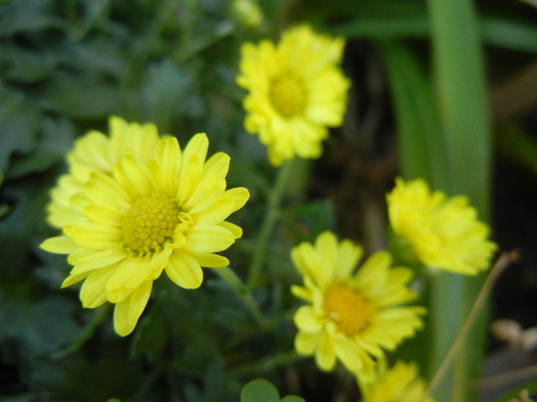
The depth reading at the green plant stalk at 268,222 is 156 millimetres.
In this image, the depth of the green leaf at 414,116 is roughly 194 millimetres.
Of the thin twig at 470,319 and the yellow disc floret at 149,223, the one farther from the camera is the thin twig.
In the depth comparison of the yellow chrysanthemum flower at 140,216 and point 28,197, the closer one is the yellow chrysanthemum flower at 140,216.
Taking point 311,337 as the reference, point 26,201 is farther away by 31 millimetres.
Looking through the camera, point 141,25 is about 182 millimetres away.
